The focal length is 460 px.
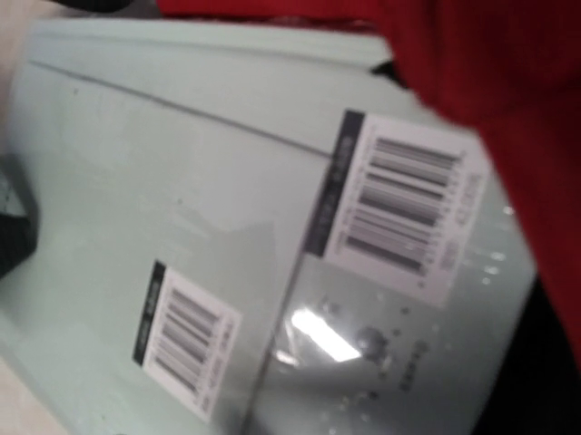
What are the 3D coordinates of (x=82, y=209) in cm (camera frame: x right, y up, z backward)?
(-6.7, 0.3, -14.4)

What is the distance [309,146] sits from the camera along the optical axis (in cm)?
10.2

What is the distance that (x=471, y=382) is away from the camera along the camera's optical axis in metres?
0.081

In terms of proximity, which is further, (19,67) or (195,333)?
(19,67)

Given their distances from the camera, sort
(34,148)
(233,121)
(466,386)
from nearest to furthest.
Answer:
(466,386), (233,121), (34,148)

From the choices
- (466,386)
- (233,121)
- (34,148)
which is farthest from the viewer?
(34,148)

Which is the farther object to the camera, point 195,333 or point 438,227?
point 195,333

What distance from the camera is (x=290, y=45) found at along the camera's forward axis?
106 mm

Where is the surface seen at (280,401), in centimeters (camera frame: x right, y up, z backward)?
(-0.1, -4.3, -10.3)

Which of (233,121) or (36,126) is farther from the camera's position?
(36,126)

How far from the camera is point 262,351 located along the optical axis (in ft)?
0.348

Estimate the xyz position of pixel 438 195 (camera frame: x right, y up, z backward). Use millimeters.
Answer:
(29, 4, -86)

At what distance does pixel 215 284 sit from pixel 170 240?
0.065ft

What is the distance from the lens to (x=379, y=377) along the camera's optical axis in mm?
90

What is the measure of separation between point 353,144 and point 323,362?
0.154 feet

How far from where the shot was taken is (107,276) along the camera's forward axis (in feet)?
0.444

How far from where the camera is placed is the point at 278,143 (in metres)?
0.106

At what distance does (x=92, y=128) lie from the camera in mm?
144

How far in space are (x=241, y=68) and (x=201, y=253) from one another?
0.048 metres

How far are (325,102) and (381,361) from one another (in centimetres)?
5.6

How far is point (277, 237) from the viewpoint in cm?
10.5

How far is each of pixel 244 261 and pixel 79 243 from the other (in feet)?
0.220

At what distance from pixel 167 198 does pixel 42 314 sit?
7.6cm
